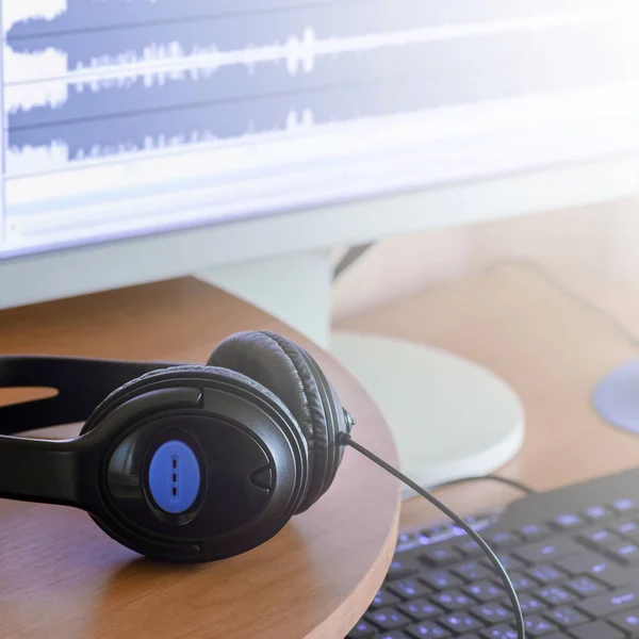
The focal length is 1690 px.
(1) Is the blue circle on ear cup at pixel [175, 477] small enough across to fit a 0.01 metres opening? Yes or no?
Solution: No.
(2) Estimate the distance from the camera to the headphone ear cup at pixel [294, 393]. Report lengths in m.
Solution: 0.783 metres.
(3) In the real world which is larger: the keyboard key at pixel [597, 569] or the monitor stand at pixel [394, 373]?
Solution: The monitor stand.
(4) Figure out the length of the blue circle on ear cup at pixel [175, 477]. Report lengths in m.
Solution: 0.033 metres.
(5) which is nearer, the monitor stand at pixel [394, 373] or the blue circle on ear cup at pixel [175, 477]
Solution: The blue circle on ear cup.
